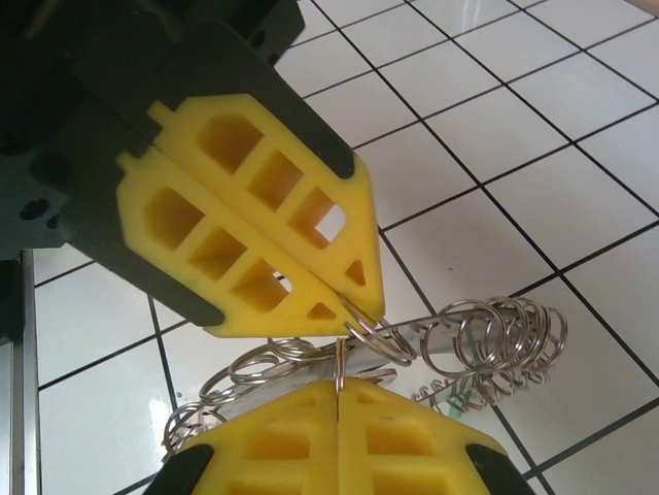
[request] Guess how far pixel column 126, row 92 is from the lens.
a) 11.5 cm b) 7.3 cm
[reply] b)
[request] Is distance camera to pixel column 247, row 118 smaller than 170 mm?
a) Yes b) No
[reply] a)
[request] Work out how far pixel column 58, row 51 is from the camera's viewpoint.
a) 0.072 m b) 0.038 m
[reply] a)
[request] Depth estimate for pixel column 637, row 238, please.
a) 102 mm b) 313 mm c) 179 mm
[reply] b)
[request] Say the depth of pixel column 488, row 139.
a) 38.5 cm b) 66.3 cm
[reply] a)
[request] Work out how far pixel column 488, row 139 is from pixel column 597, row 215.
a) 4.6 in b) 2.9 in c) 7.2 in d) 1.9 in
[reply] a)
